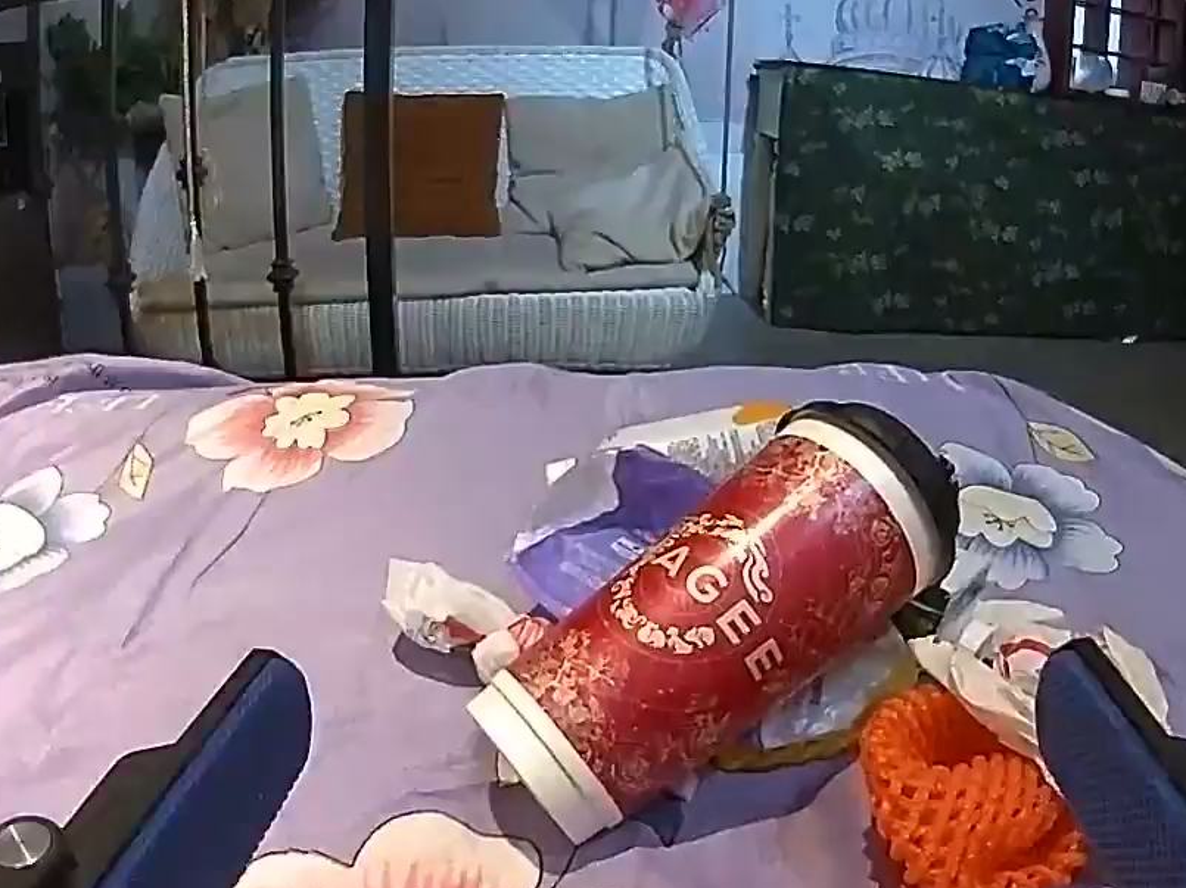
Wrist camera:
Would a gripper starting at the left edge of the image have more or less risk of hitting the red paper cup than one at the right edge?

Less.

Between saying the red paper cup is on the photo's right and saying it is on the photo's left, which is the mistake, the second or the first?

The second.

